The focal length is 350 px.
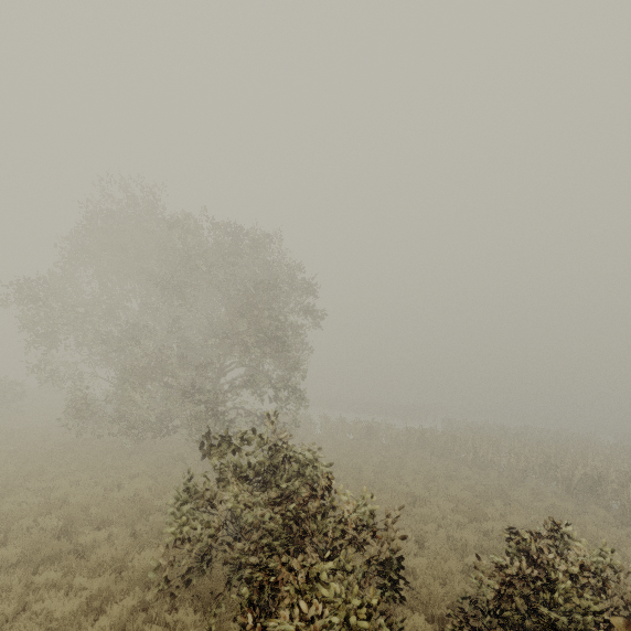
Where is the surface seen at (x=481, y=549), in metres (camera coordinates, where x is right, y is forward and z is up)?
(4.86, 10.08, -6.86)

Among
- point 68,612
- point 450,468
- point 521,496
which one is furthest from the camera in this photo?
point 450,468

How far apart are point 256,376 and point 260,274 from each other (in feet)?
18.9

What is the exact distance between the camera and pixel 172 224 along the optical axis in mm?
16823

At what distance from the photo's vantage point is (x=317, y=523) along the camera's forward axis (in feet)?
19.2

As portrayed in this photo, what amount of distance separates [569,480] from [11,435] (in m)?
27.8

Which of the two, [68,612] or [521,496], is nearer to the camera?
[68,612]

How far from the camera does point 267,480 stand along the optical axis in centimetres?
717

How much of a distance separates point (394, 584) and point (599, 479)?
16.2 m

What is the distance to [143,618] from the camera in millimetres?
6592

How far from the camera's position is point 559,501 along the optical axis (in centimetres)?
1428

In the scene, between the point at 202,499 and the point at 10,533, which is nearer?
the point at 202,499

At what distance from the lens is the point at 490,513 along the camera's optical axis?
12736 millimetres

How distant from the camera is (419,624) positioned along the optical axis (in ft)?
20.7

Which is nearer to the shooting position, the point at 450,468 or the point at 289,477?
the point at 289,477

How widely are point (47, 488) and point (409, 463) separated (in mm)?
16153

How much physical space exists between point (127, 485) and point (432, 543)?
1004 centimetres

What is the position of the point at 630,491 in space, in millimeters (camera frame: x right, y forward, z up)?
(12722, 13825, -7115)

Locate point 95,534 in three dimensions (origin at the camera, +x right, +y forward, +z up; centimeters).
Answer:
(-530, 854, -529)

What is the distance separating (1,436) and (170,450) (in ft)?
26.5

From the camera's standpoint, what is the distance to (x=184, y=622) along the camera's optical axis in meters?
5.96

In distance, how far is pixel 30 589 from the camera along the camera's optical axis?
7.02m

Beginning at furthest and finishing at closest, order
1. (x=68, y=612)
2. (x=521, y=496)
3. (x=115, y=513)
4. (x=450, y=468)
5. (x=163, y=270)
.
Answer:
(x=450, y=468) → (x=163, y=270) → (x=521, y=496) → (x=115, y=513) → (x=68, y=612)
